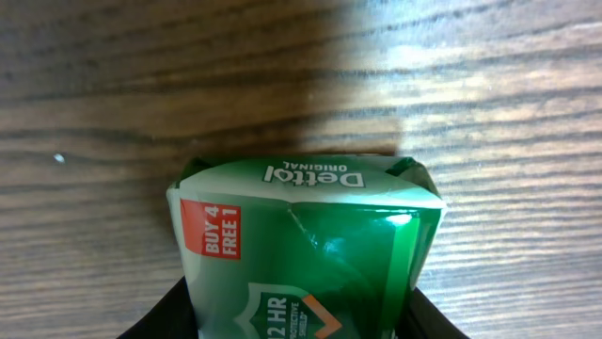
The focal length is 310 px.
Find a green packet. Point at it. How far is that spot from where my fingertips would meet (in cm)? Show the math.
Where the fingertips would meet: pixel (298, 278), depth ~ 9.5 cm
Green packet: pixel (306, 230), depth ~ 5.7 cm
Forward = object depth - fingertip depth = 5.7 - 9.5 = -3.8 cm
Right of the fingertips ~ 0.2 cm
Down from the fingertips ~ -2.3 cm
Distance = sqrt(forward**2 + right**2 + down**2) = sqrt((-3.8)**2 + 0.2**2 + (-2.3)**2) = 4.4 cm
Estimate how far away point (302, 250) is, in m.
0.06
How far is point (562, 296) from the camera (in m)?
0.11
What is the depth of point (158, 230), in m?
0.09
